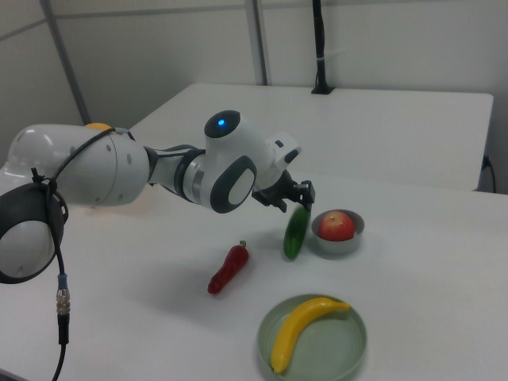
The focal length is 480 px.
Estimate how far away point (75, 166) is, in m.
0.608
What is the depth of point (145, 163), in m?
0.690
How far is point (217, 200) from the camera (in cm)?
83.9
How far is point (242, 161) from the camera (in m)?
0.848
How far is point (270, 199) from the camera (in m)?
1.099
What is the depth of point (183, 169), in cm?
87.5
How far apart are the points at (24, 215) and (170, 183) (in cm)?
38.7
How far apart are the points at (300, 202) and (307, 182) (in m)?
0.062
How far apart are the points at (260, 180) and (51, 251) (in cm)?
45.8
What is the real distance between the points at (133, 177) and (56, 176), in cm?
10.7
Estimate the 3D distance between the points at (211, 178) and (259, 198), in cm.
26.0
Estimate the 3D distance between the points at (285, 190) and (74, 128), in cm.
47.6
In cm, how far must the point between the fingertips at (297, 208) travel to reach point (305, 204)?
5.7
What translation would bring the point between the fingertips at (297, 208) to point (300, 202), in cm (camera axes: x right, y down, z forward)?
0.2, -1.6, -6.1
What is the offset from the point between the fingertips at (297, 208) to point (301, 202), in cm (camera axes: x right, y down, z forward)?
0.3, -1.6, -6.2
